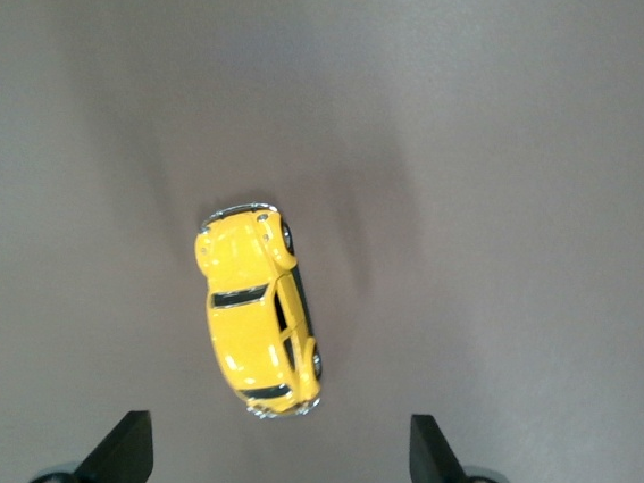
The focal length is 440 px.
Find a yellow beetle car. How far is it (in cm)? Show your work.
Pixel: (259, 323)
Endpoints: (208, 324), (306, 301)
Apparent size = √((306 - 208)² + (324 - 301)²) = 101 px
Actual size ≈ 5.1 cm
Depth = focal length · actual size / apparent size = 440 · 5.1 / 101 = 22.2 cm
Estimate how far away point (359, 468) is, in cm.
24.5
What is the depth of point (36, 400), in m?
0.282
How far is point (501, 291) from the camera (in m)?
0.211
